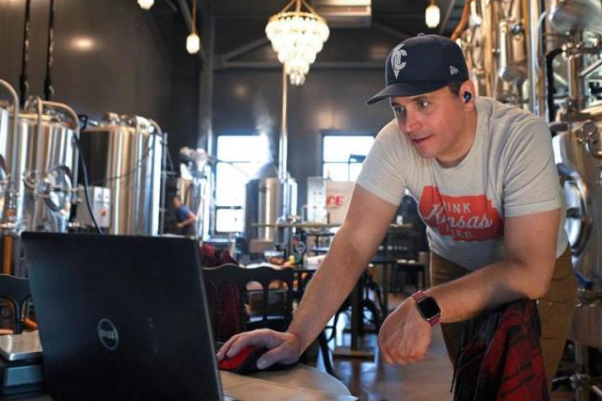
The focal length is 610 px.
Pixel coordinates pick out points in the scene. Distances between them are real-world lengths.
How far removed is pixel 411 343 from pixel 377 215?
2.06 feet

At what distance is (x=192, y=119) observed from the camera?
43.4 ft

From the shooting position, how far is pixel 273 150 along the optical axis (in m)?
13.3

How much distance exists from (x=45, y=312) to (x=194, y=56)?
1302 centimetres

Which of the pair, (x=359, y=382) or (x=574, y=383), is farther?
(x=359, y=382)

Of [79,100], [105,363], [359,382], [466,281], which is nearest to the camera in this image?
[105,363]

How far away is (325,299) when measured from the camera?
57.9 inches

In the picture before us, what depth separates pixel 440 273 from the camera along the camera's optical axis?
2.01 meters

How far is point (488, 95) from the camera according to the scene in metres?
6.02

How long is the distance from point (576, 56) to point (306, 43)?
5.01m

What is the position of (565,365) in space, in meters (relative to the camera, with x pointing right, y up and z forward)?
(1.94, -1.21, 4.41)

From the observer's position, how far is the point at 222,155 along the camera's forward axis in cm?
1346

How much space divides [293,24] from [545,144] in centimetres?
657

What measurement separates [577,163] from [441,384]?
1827mm

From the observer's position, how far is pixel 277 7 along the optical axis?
13.0 metres

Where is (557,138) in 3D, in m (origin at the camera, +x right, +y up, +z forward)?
(1.37, 0.33, 3.17)

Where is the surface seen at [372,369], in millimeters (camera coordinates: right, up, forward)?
(527, -1238, 4538)

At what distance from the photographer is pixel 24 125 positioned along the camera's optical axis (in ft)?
18.3

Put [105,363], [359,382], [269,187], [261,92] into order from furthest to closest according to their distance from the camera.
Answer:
[261,92], [269,187], [359,382], [105,363]

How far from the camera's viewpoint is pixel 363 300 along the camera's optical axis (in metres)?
5.59

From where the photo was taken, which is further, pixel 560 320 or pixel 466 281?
pixel 560 320

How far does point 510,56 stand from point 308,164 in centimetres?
864
